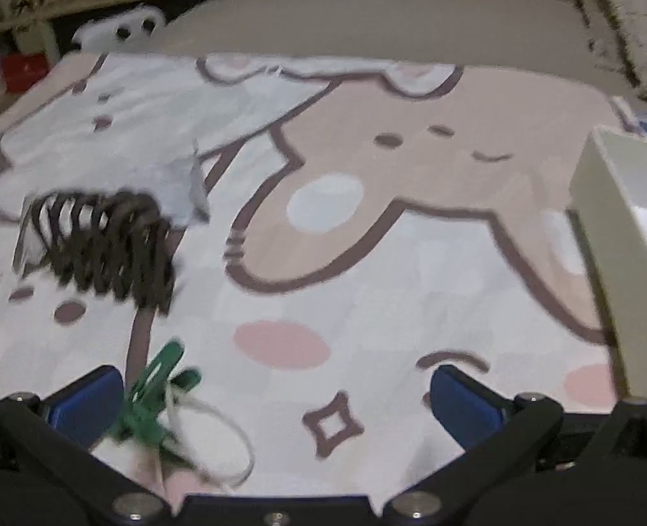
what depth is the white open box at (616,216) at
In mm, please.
Measured from the camera, the white open box at (616,216) is 220 millimetres away.
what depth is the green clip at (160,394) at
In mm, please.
Measured from the camera, the green clip at (160,394) is 199 millimetres away.
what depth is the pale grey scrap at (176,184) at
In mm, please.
Measured from the camera, the pale grey scrap at (176,184) is 325 millimetres away.
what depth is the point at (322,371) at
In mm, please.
Measured from the camera, the point at (322,371) is 227 millimetres away.
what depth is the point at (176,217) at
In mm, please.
Measured from the camera, the point at (176,217) is 308 millimetres away.
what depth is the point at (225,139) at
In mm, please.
Measured from the camera, the point at (225,139) is 388 millimetres away.
